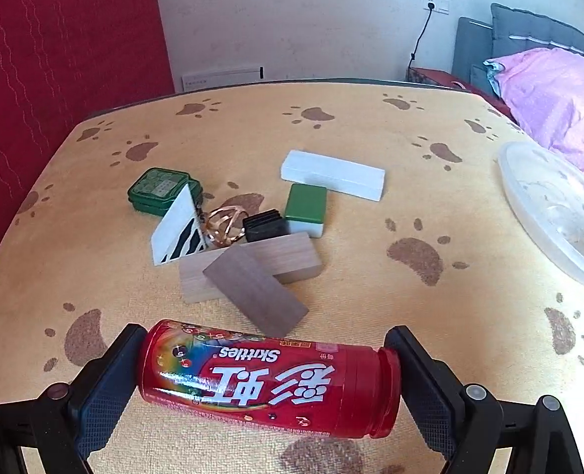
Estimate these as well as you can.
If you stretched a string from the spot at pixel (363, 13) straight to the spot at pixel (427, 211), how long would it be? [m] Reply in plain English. Somewhere around 1.483 m.
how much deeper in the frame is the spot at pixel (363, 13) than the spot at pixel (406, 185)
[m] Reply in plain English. My estimate is 0.937 m.
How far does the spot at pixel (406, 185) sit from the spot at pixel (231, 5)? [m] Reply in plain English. About 1.393 m apart.
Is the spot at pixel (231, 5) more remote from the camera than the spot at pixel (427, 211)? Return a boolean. true
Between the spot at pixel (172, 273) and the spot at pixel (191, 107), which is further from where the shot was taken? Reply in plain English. That's the spot at pixel (191, 107).
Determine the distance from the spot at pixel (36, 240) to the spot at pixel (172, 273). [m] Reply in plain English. 0.167 m or so.
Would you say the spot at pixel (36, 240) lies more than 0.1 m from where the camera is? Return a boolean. true
